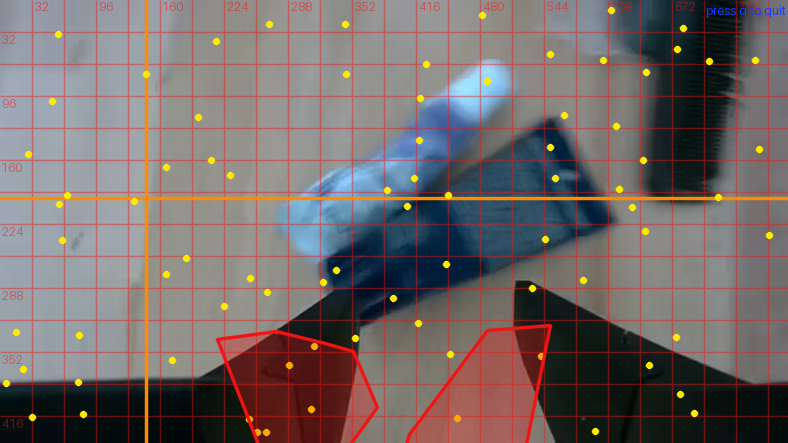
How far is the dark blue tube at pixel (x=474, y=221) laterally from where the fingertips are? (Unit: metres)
right 0.016 meters
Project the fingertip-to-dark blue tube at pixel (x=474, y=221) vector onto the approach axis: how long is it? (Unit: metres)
0.031 meters
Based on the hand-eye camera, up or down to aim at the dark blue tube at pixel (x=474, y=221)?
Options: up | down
up
